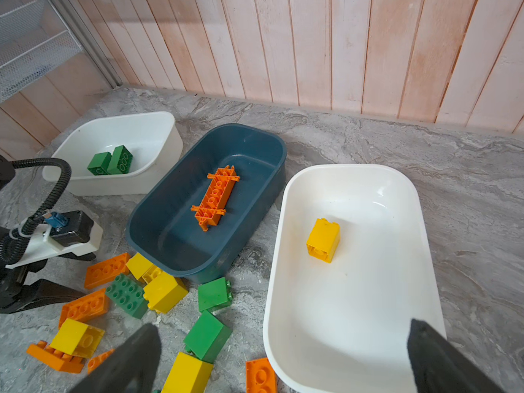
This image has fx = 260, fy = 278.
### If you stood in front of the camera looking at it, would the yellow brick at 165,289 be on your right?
yes

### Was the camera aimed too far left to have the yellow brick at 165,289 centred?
no

